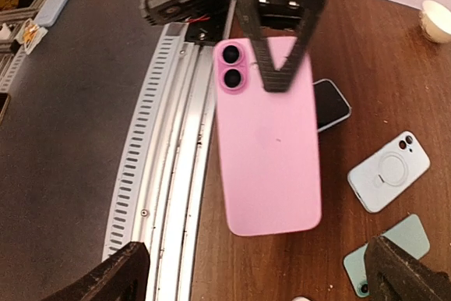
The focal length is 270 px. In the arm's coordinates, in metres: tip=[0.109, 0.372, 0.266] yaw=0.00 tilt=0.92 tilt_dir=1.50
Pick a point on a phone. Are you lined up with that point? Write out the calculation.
Phone: pixel (267, 129)
Where the gripper would land, going straight down: (240, 253)
Offset right in the image ≈ 0.014 m
Offset up in the image ≈ 0.084 m
Image right, in the arm's axes = (cos(yaw), sin(yaw)) = (cos(0.00), sin(0.00)) = (1.000, 0.000)
Image up, in the arm's axes = (-sin(yaw), cos(yaw)) = (0.000, 1.000)
Move = offset right * image right + offset up * image up = 0.014 * (1.000, 0.000) + 0.084 * (0.000, 1.000) = (0.014, 0.084) m
Target = tip + move = (0.109, 0.372) + (0.014, 0.084) = (0.123, 0.456) m
Distance to move = sqrt(0.014^2 + 0.084^2) = 0.085 m
Lined up (within 0.02 m)? 0.085 >= 0.02, so no
